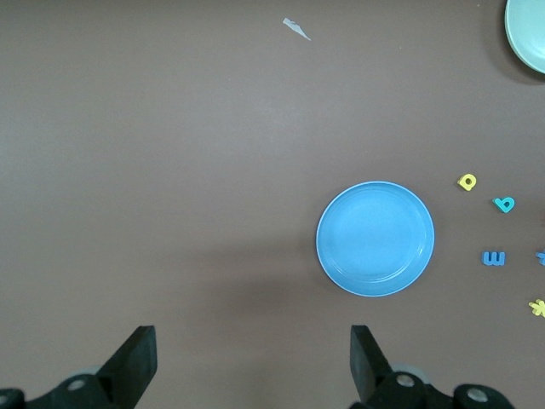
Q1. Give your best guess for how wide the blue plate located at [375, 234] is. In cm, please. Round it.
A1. Best guess: 20 centimeters.

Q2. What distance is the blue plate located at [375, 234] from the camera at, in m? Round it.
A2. Depth: 0.57 meters.

